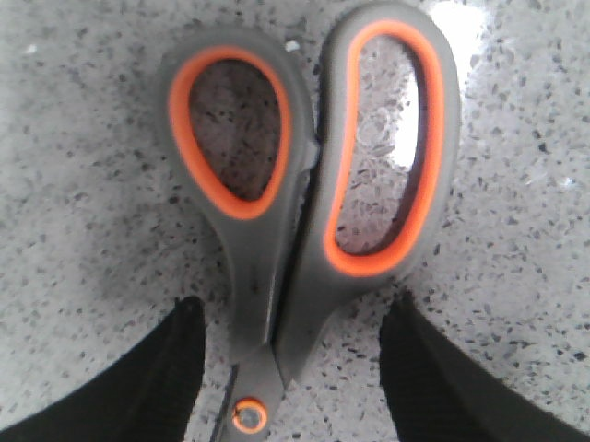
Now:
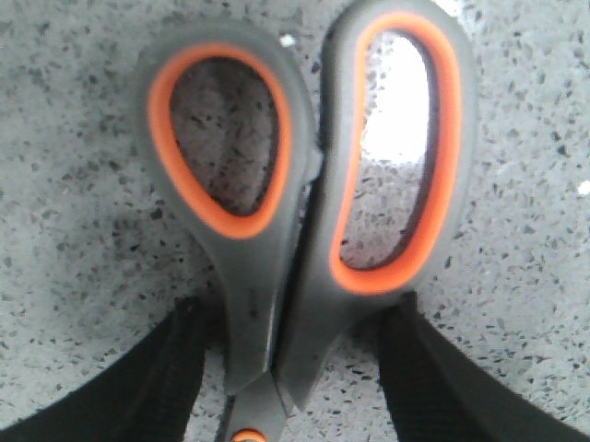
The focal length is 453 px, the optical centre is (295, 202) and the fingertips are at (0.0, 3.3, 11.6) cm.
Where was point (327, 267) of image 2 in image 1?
[322, 250]
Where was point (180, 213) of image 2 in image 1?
[194, 197]
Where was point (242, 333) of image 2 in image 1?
[245, 307]
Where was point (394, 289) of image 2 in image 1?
[384, 272]
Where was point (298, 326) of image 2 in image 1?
[295, 303]
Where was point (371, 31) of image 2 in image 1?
[363, 37]
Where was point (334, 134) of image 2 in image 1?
[329, 128]
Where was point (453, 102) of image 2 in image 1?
[437, 101]
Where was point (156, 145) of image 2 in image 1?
[174, 136]
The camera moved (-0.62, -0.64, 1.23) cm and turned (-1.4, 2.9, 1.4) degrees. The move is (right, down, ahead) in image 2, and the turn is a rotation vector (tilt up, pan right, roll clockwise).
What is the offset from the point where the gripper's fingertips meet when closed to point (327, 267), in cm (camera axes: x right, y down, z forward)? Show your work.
In image 1: (322, 250)
Lens distortion: small
Corrected for the turn = (322, 250) rotated by (1.4, -2.9, -1.4) degrees = (300, 238)
Shift in y = 238 - 267 = -29 px
Pixels from centre = 238 - 202 = 36 px
Depth = (focal length × move down - pixels from centre × move ahead) / shift = (453 × (-0.64) - 36 × 1.23) / (-29) = (-289.92 - 44.28) / (-29) = -334.2 / (-29) = 11.5 cm
Right of the camera = (x - centre x) × depth / focal length = (327 - 295) × 11.5 / 453 = 0.8 cm
Down from the camera = (y - centre y) × depth / focal length = (267 - 202) × 11.5 / 453 = 1.7 cm
From the fingertips = (right, down, depth) - fingertips = (0.8, 1.7, 11.5) - (0.0, 3.3, 11.6) = (0.8, -1.6, -0.1) cm
Would closing now pinch that exact spot? maybe
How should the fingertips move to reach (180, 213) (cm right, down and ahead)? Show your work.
In image 1: (194, 197)
Lens distortion: small
Corrected for the turn = (194, 197) rotated by (1.4, -2.9, -1.4) degrees = (169, 189)
Shift in y = 189 - 213 = -24 px
Pixels from centre = 189 - 202 = -13 px
Depth = (focal length × move down - pixels from centre × move ahead) / shift = (453 × (-0.64) - (-13) × 1.23) / (-24) = (-289.92 - (-15.99)) / (-24) = -273.93 / (-24) = 11.4 cm
Right of the camera = (x - centre x) × depth / focal length = (180 - 295) × 11.4 / 453 = -2.9 cm
Down from the camera = (y - centre y) × depth / focal length = (213 - 202) × 11.4 / 453 = 0.3 cm
From the fingertips = (right, down, depth) - fingertips = (-2.9, 0.3, 11.4) - (0.0, 3.3, 11.6) = (-2.9, -3.0, -0.2) cm
Would closing now pinch that exact spot? no
